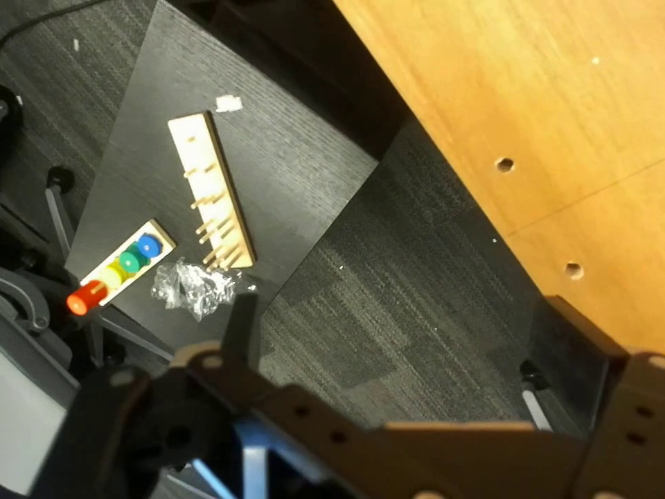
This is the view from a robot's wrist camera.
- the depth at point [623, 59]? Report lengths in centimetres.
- 26.2 cm.
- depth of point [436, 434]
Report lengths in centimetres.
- 9.6 cm.
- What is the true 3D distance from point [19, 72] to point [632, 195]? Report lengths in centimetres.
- 141.2 cm.
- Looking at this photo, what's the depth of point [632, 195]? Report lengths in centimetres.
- 29.1 cm.
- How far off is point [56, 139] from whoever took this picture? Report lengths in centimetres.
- 131.3 cm.
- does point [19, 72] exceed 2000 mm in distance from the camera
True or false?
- False.
